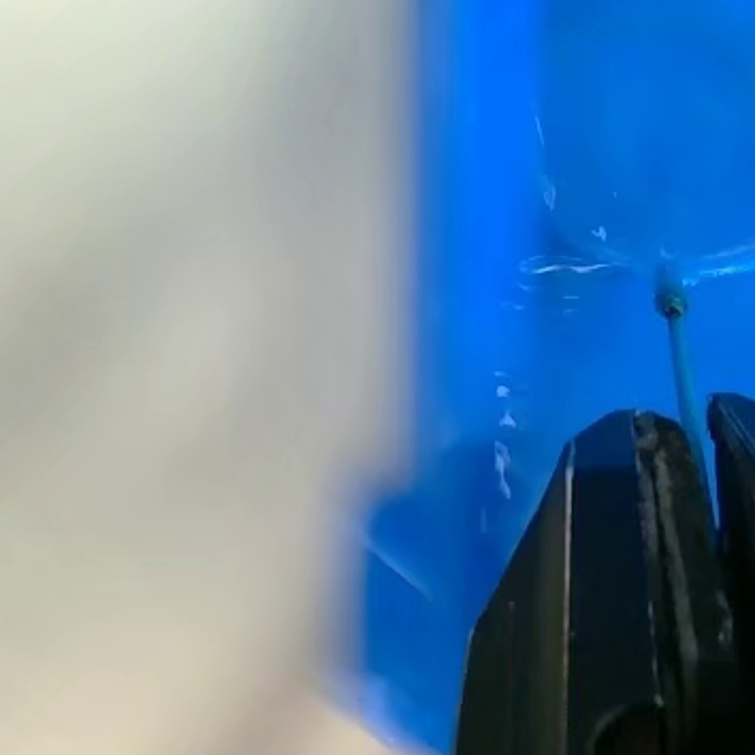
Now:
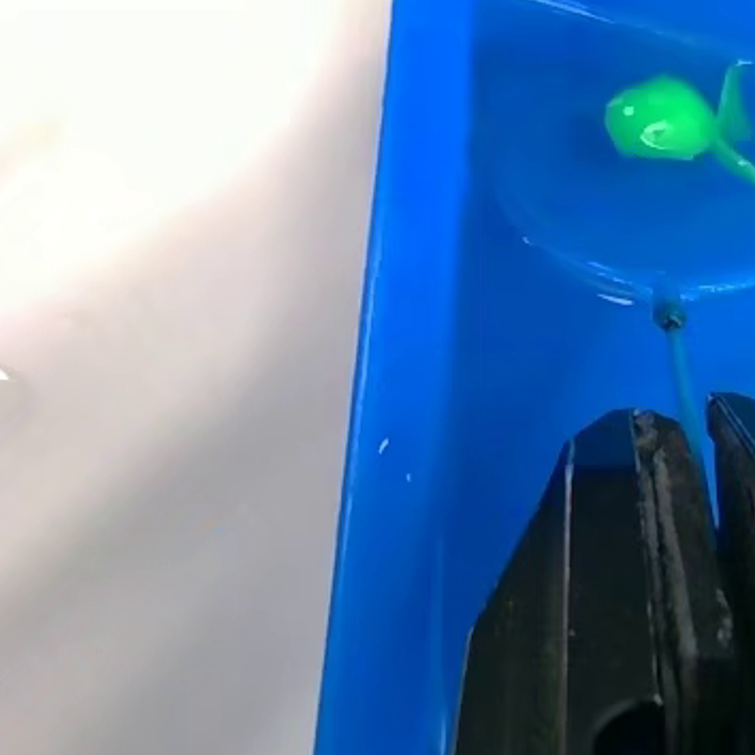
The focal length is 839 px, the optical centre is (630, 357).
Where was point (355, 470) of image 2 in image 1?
moved
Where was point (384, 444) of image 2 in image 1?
moved
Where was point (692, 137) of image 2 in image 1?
out of view
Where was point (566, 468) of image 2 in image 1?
on the gripper
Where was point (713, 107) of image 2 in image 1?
out of view
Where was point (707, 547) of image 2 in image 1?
on the gripper
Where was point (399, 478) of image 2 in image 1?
moved
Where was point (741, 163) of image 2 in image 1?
out of view
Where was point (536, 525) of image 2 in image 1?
on the gripper
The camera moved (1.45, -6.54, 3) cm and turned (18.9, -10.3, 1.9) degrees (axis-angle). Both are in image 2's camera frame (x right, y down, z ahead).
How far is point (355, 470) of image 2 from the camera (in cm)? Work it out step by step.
Same point in image 1: it moved, so can't triangulate
Estimated depth ≈ 8.3 cm
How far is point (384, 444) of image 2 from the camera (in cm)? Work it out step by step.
Same point in image 1: it moved, so can't triangulate
Estimated depth ≈ 8.5 cm
